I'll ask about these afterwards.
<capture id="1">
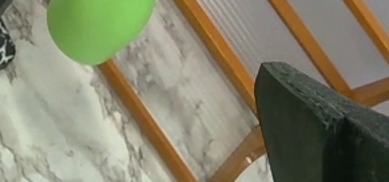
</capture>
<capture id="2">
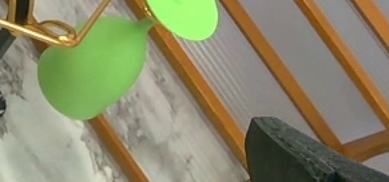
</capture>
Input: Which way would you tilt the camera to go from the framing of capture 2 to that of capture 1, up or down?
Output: down
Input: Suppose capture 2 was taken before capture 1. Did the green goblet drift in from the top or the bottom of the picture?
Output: the bottom
